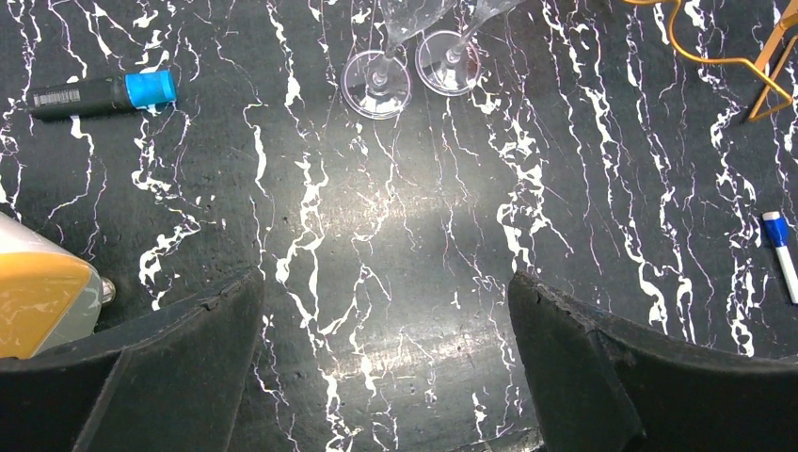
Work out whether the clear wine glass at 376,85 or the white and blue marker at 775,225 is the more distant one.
That's the white and blue marker.

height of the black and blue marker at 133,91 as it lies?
I'd say 1.8 centimeters.

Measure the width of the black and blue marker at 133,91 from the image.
About 2.7 centimeters, judging by the image.

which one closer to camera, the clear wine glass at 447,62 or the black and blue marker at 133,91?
The black and blue marker, it seems.

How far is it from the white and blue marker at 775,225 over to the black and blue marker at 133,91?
That's roughly 66.6 centimeters.

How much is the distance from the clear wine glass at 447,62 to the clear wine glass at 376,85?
About 7.8 centimeters, straight-line.

